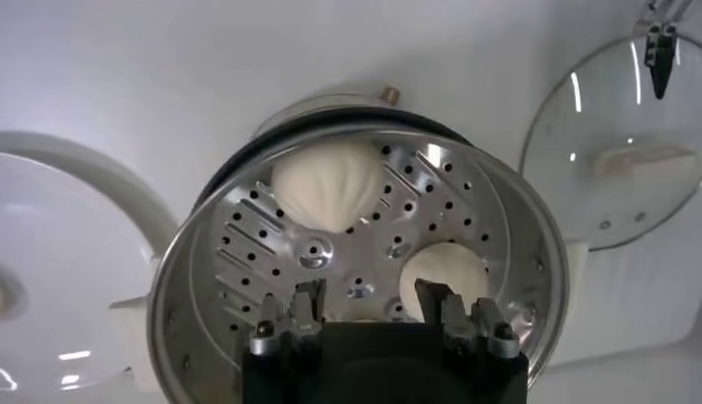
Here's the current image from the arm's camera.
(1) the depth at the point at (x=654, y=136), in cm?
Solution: around 47.1 cm
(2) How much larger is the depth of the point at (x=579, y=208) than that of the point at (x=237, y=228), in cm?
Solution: around 21.1 cm
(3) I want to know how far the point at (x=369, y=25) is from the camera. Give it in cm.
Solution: around 37.5 cm
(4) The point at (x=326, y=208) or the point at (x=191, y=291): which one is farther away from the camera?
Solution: the point at (x=191, y=291)
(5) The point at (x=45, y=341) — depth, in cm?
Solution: around 45.8 cm
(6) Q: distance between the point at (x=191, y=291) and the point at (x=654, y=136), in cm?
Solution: around 58.1 cm
